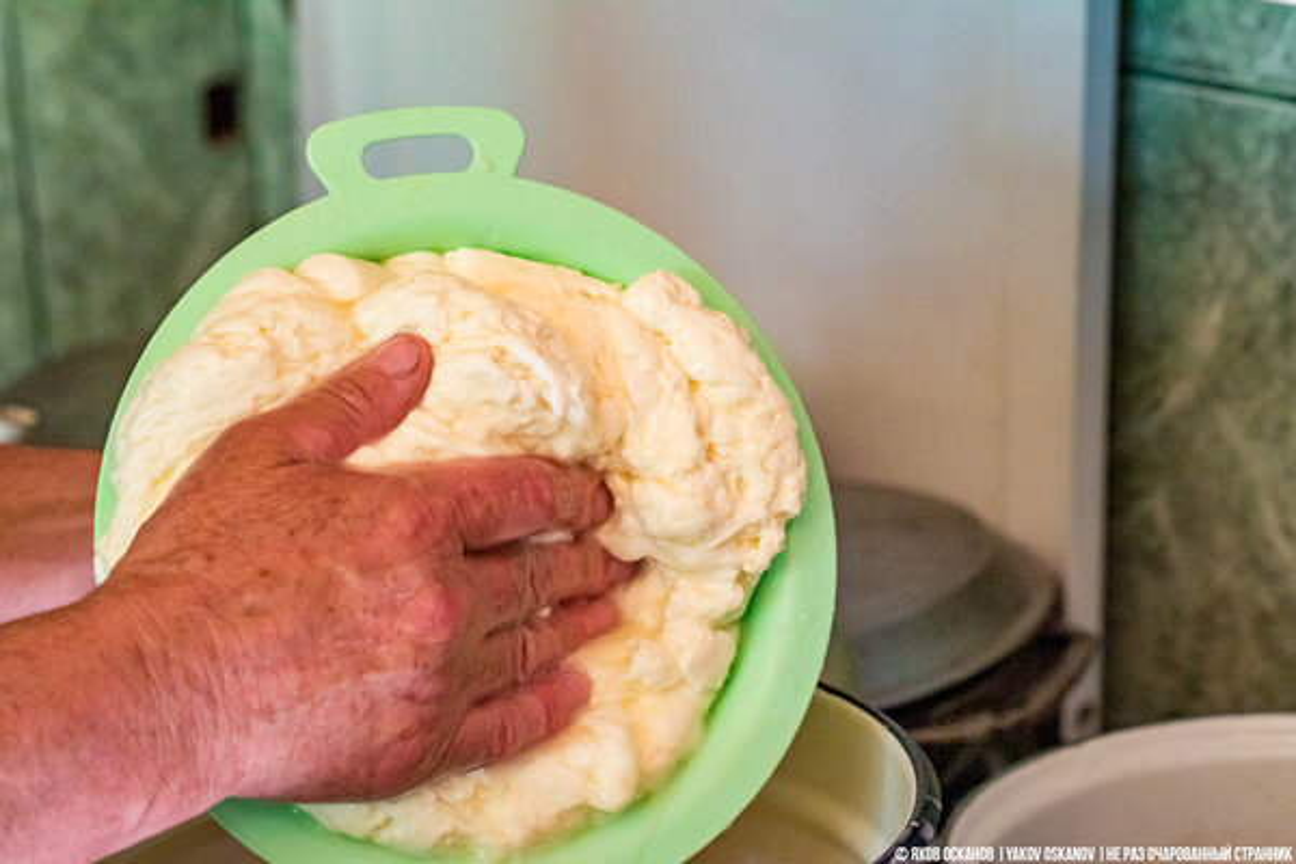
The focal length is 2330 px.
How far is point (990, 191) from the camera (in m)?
1.036
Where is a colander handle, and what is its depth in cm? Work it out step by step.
Pixel: (413, 124)
Edges: (307, 152), (521, 130)
Size in the image = sqrt((521 - 307)**2 + (152 - 130)**2) = 215 px
True size ~ 7.3 cm
Depth = focal length * true size / size in the image = 2330 * 7.3 / 215 = 79.1 cm
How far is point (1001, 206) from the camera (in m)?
1.036
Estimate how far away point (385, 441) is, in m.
0.756
